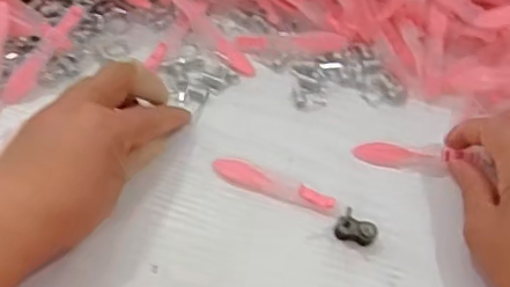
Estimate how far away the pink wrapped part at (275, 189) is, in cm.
41.0
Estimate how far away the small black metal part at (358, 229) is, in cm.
38.3
